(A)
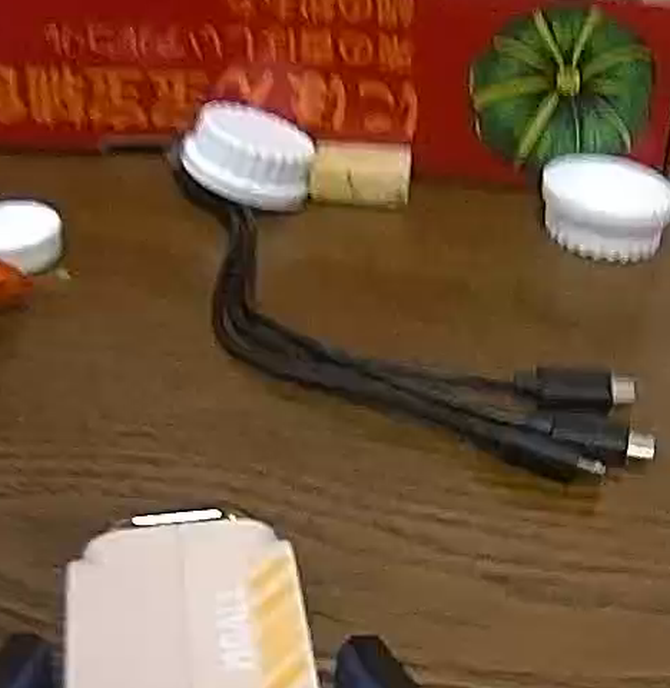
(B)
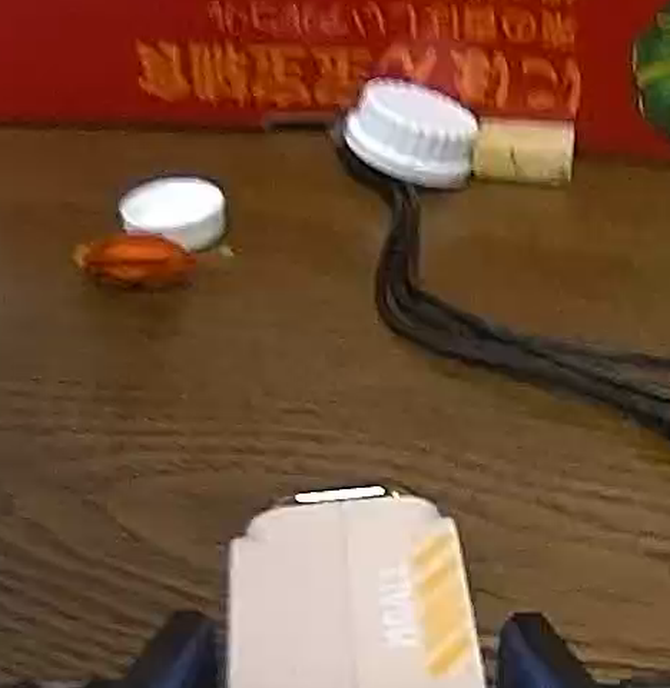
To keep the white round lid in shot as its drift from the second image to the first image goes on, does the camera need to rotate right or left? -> Left
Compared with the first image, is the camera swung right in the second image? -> No
